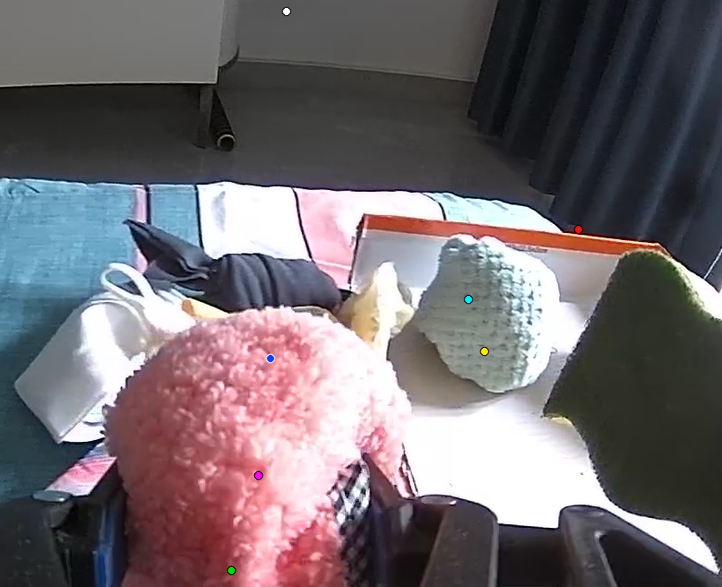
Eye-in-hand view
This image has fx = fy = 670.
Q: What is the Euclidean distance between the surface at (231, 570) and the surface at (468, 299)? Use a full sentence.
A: Going straight from the surface at (231, 570) to the surface at (468, 299) covers 0.245m.
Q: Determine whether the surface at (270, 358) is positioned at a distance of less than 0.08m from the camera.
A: Nope.
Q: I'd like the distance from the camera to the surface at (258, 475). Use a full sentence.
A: The range from the camera to the surface at (258, 475) is 0.103m.
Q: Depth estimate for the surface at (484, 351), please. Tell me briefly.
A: The surface at (484, 351) is at a depth of 0.330m.
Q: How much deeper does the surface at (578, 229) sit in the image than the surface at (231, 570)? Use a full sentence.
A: The distance from the camera to the surface at (578, 229) exceeds that to the surface at (231, 570) by 1.224m.
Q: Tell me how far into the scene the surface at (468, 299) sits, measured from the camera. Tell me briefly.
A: The surface at (468, 299) is at a depth of 0.326m.
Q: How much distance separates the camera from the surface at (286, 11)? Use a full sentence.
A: The z-distance from the camera to the surface at (286, 11) is 1.528m.
